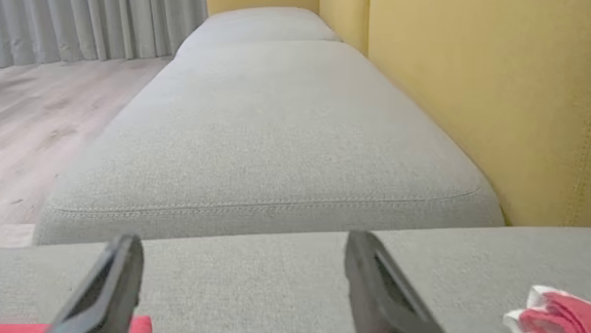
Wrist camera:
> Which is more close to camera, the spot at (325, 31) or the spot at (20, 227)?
the spot at (20, 227)
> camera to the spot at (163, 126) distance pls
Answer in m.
0.723 m
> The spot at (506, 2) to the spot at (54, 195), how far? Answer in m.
0.594 m
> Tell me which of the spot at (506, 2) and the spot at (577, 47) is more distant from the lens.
the spot at (506, 2)
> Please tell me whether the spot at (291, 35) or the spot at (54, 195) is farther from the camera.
the spot at (291, 35)
